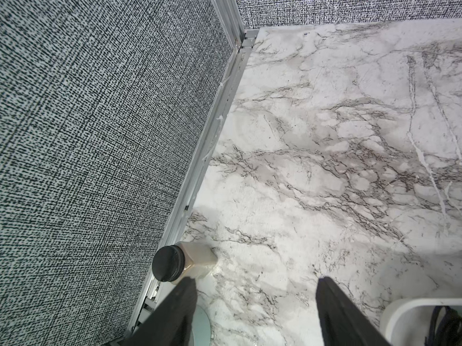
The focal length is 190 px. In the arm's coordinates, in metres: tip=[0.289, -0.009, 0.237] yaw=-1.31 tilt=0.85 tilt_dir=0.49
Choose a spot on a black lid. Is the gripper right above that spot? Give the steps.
Black lid: pixel (168, 263)
Going straight down, the gripper lands at: (288, 262)
Error right in the image ≈ -0.146 m
Error up in the image ≈ 0.002 m
Image right, in the arm's axes = (cos(yaw), sin(yaw)) = (cos(-1.31), sin(-1.31)) = (0.258, -0.966)
Image up, in the arm's axes = (-sin(yaw), cos(yaw)) = (0.966, 0.258)
Move = error right × image right + error up × image up = -0.146 × (0.258, -0.966) + 0.002 × (0.966, 0.258) = (-0.036, 0.142) m
New position = tip + move = (0.289, -0.009) + (-0.036, 0.142) = (0.253, 0.133) m
Distance to move = √((-0.036)² + 0.142²) = 0.146 m
Lined up (within 0.02 m)? 0.146 ≥ 0.02, so no
